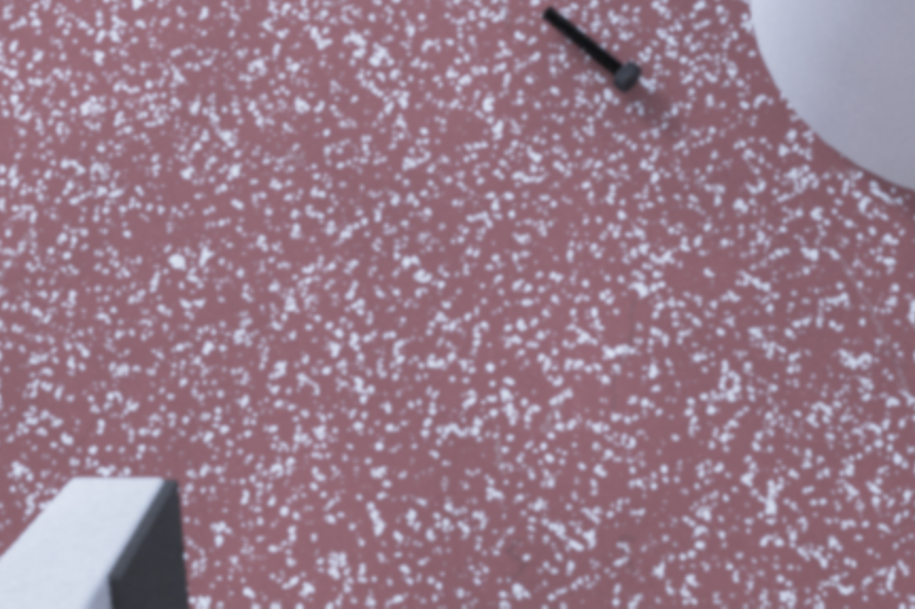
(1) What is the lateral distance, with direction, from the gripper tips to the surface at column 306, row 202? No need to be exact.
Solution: Left: 5 cm
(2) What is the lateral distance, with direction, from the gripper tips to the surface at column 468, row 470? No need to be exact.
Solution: Left: 2 cm
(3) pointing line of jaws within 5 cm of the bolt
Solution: Yes
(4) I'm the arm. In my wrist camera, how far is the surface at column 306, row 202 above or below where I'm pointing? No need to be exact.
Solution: Up: 1 cm
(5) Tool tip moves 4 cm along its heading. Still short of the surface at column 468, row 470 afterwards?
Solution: Yes
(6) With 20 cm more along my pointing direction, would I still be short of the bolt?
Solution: No
